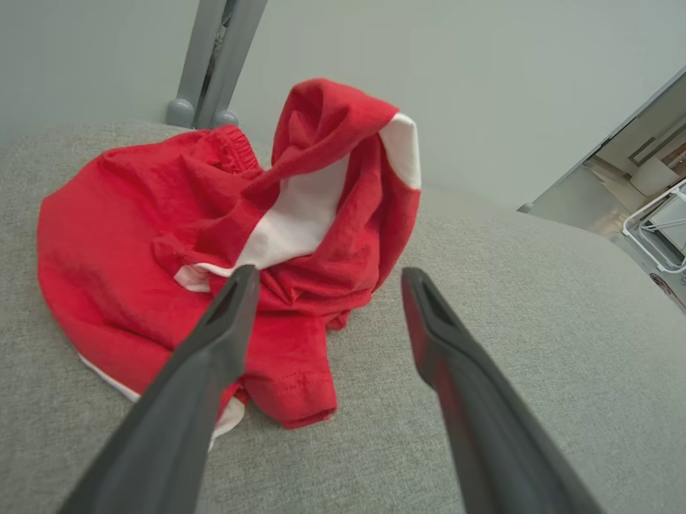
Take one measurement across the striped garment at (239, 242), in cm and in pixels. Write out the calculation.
True size ≈ 19.1 cm
Endpoints: (77, 173), (370, 298)
Size in pixels = √((370 − 77)² + (298 − 173)²) = 319 px
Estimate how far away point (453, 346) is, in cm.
7.8
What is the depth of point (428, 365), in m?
0.08
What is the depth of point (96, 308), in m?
0.17
